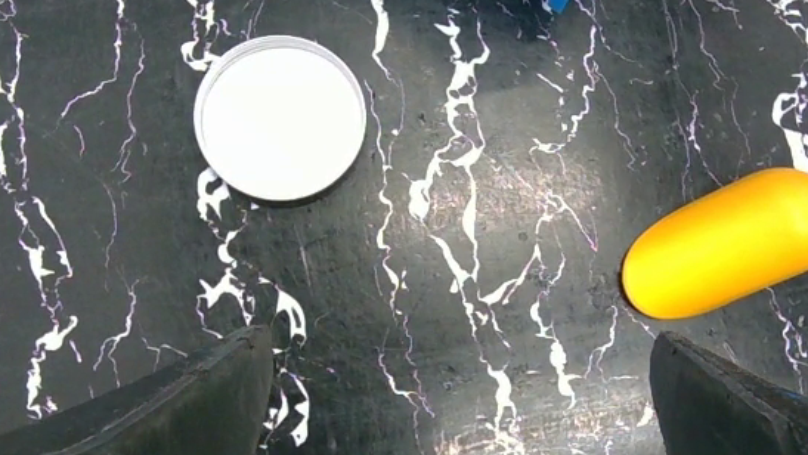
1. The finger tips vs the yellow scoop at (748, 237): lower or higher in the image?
lower
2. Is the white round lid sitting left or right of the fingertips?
left
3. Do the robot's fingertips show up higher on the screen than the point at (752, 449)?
yes
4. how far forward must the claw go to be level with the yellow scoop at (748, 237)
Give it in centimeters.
13.5 centimeters
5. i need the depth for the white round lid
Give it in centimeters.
32.9 centimeters
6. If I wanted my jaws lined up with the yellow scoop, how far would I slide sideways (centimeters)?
right: 14.3 centimeters
